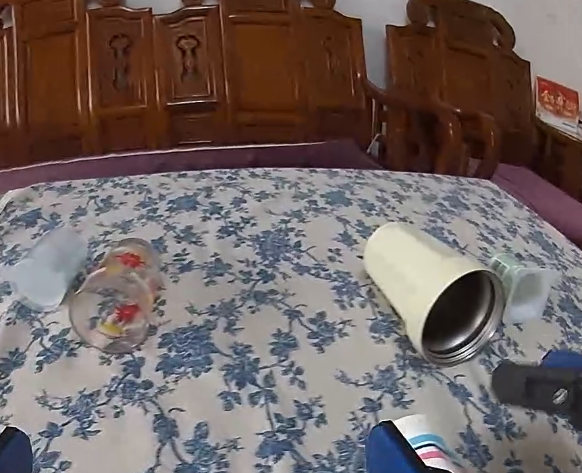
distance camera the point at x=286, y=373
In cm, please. around 30.9 cm
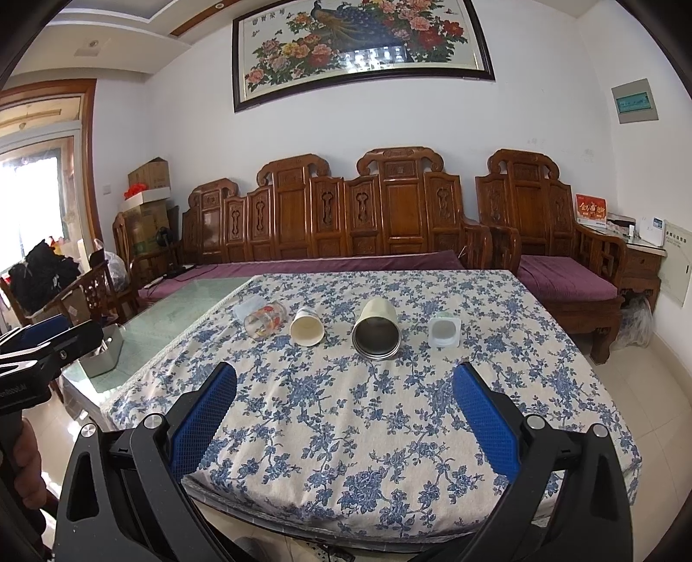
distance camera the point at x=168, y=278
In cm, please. around 162.6 cm
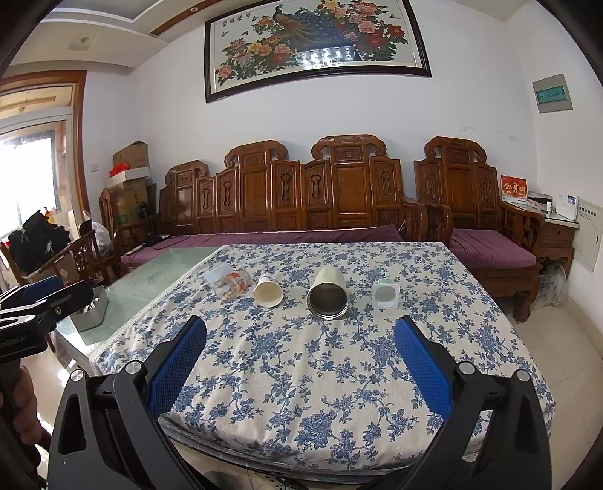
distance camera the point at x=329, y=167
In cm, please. around 153.7 cm
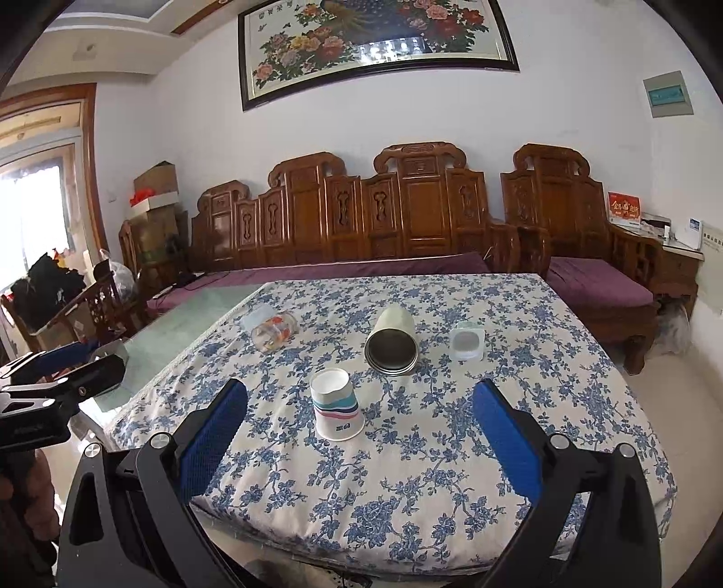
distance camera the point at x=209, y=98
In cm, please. around 150.2 cm
